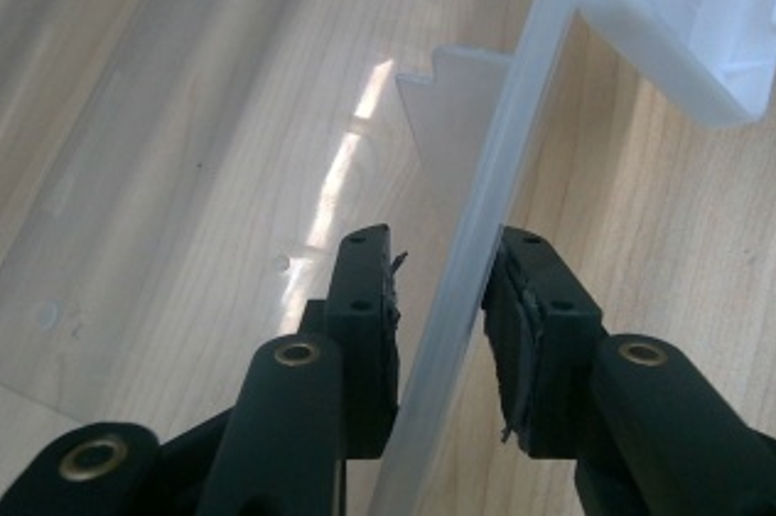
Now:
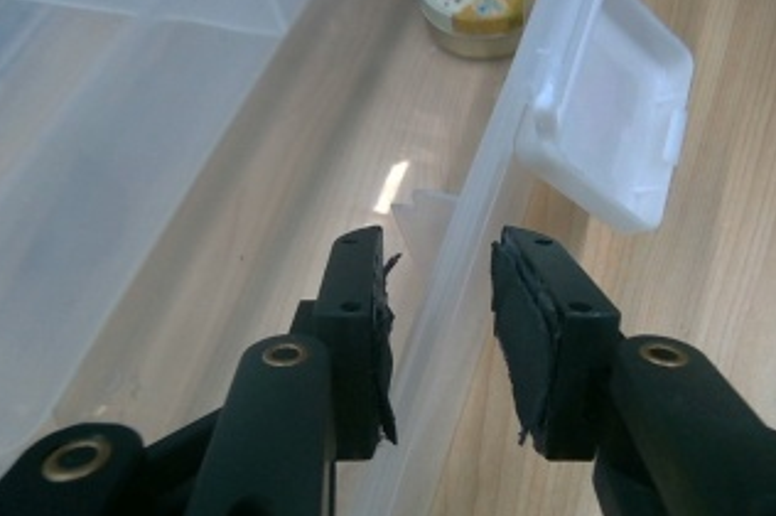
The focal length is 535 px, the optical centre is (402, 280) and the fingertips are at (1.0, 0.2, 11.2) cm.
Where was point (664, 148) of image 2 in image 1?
[775, 3]
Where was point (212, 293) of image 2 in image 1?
[162, 208]
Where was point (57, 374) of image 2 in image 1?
out of view
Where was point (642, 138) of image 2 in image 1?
out of view
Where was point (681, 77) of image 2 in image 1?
out of view
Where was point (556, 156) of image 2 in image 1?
[641, 7]
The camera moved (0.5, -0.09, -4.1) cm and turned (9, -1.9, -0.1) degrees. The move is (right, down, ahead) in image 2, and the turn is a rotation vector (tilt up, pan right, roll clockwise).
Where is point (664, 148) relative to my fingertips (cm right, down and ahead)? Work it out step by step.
Match in image 1: (775, 3)
Lens distortion: small
Without the rotation = (775, 3) rotated by (-9, 1.9, 0.1) degrees = (777, 98)
Shift in x = 777 - 664 = 113 px
Pixels from centre = 777 - 402 = 375 px
Depth = (focal length × move right - pixels from centre × move ahead) / shift = (535 × 0.5 - 375 × (-4.1)) / 113 = (267.5 - (-1537.5)) / 113 = 1805 / 113 = 16.0 cm
Right of the camera = (x - centre x) × depth / focal length = (664 - 402) × 16.0 / 535 = 7.8 cm
Down from the camera = (y - centre y) × depth / focal length = (148 - 280) × 16.0 / 535 = -3.9 cm
Offset = (right, down, depth) - fingertips = (7.8, -3.9, 16.0) - (1.0, 0.2, 11.2) = (6.8, -4.1, 4.8) cm
Would the fingertips close on that exact spot? no
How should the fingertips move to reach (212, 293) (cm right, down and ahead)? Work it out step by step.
Match in image 1: (162, 208)
Lens distortion: small
Without the rotation = (162, 208) rotated by (-9, 1.9, 0.1) degrees = (185, 292)
Shift in x = 185 - 212 = -27 px
Pixels from centre = 185 - 402 = -217 px
Depth = (focal length × move right - pixels from centre × move ahead) / shift = (535 × 0.5 - (-217) × (-4.1)) / (-27) = (267.5 - 889.7) / (-27) = -622.2 / (-27) = 23.0 cm
Right of the camera = (x - centre x) × depth / focal length = (212 - 402) × 23.0 / 535 = -8.2 cm
Down from the camera = (y - centre y) × depth / focal length = (293 - 280) × 23.0 / 535 = 0.6 cm
Offset = (right, down, depth) - fingertips = (-8.2, 0.6, 23.0) - (1.0, 0.2, 11.2) = (-9.2, 0.4, 11.8) cm
Would the fingertips close on that exact spot? no
